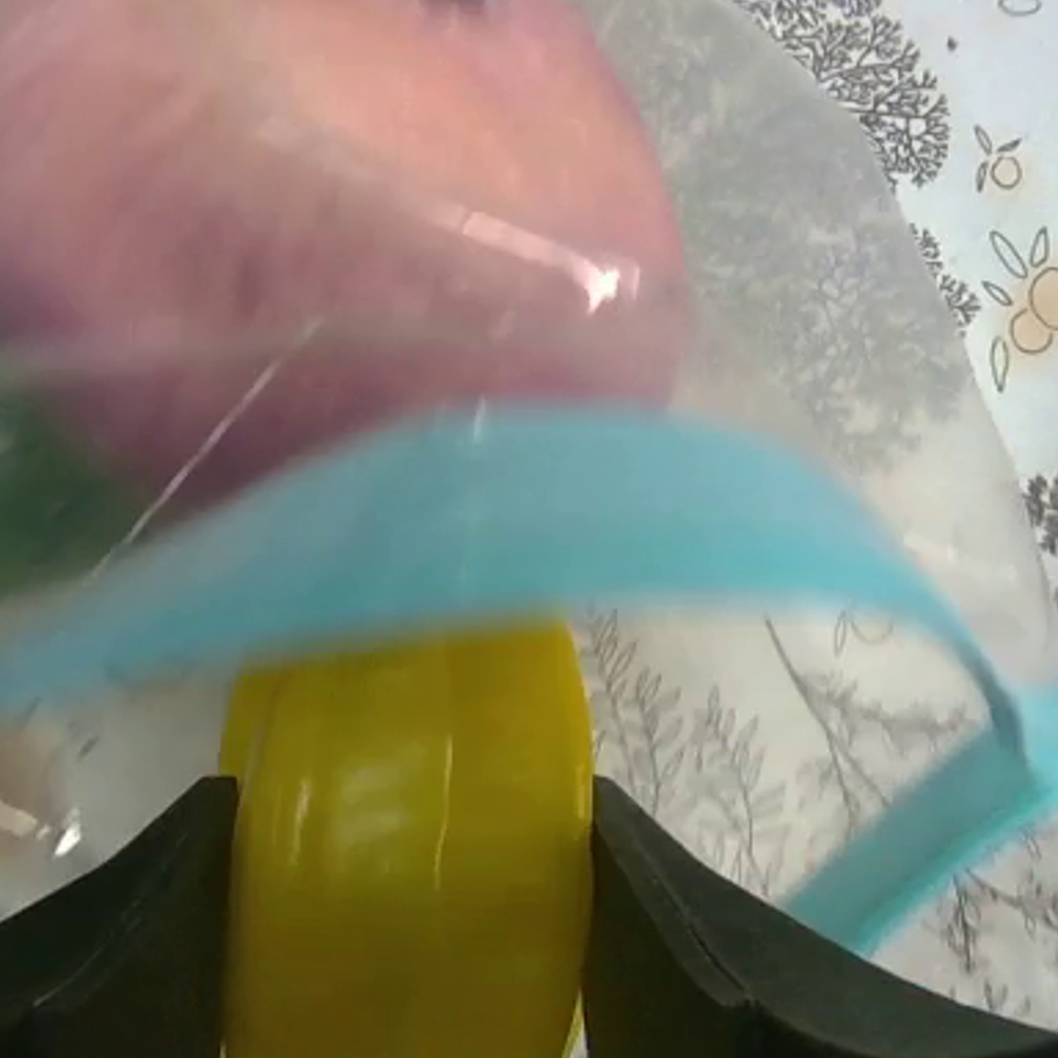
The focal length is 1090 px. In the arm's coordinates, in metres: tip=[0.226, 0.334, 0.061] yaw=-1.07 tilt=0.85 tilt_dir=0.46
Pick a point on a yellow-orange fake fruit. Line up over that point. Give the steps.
Yellow-orange fake fruit: pixel (409, 907)
Going straight down, the gripper lands at: (409, 804)
Offset right in the image ≈ -0.001 m
Offset up in the image ≈ -0.008 m
Image right, in the arm's axes = (cos(yaw), sin(yaw)) = (cos(-1.07), sin(-1.07)) = (0.480, -0.877)
Image up, in the arm's axes = (-sin(yaw), cos(yaw)) = (0.877, 0.480)
Move = offset right × image right + offset up × image up = -0.001 × (0.480, -0.877) + (-0.008) × (0.877, 0.480) = (-0.007, -0.003) m
Target = tip + move = (0.226, 0.334) + (-0.007, -0.003) = (0.219, 0.331) m
Length of the move = √((-0.007)² + (-0.003)²) = 0.008 m
Lined up already (within 0.02 m)? 0.008 < 0.02, so yes
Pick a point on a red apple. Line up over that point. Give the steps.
Red apple: pixel (282, 219)
Going straight down, the gripper lands at: (409, 804)
Offset right in the image ≈ -0.019 m
Offset up in the image ≈ 0.086 m
Image right, in the arm's axes = (cos(yaw), sin(yaw)) = (cos(-1.07), sin(-1.07)) = (0.480, -0.877)
Image up, in the arm's axes = (-sin(yaw), cos(yaw)) = (0.877, 0.480)
Move = offset right × image right + offset up × image up = -0.019 × (0.480, -0.877) + 0.086 × (0.877, 0.480) = (0.066, 0.058) m
Target = tip + move = (0.226, 0.334) + (0.066, 0.058) = (0.292, 0.392) m
Length of the move = √(0.066² + 0.058²) = 0.088 m
Lined up already (within 0.02 m)? 0.088 ≥ 0.02, so no
